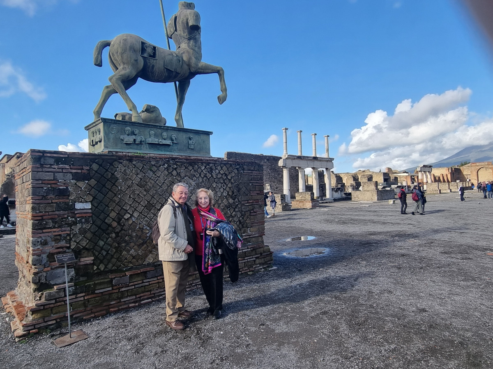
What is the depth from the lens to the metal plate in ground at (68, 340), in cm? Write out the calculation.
Opposite edges: (54, 344), (85, 333)
True size across the line of sight ≈ 33.8 cm
Apparent size = sqrt((85 - 54)^2 + (344 - 333)^2) = 33 px
Focal length ≈ 300 px
Depth = focal length * true size / apparent size = 300 * 33.8 / 33 = 307.3 cm
